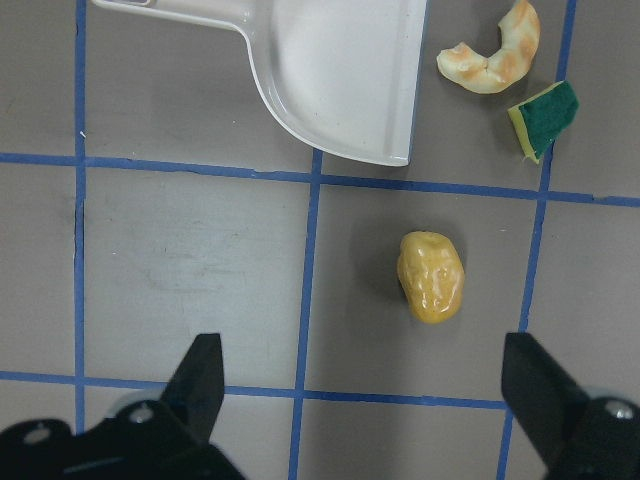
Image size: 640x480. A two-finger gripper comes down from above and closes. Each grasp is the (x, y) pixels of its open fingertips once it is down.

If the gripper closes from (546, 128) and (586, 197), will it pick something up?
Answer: No

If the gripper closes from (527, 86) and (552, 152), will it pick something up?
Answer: Yes

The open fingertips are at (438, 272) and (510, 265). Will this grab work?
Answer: No

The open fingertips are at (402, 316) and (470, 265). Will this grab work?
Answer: Yes

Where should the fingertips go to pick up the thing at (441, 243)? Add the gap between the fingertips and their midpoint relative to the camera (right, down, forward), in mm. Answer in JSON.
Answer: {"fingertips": [[390, 283], [465, 260]], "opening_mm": 83, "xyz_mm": [109, 35, 484]}

